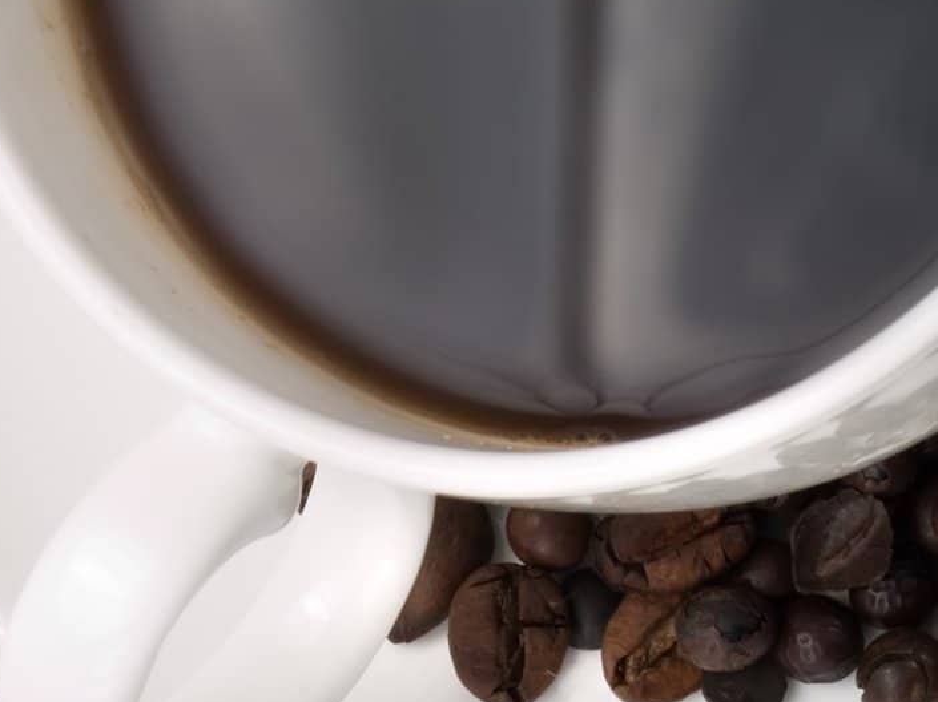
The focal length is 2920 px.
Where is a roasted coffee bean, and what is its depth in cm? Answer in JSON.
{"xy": [671, 548], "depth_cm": 21.3}
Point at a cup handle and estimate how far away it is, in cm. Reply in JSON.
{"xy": [151, 588], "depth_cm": 16.9}
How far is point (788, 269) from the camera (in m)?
0.184
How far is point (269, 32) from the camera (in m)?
0.191
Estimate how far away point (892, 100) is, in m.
0.180
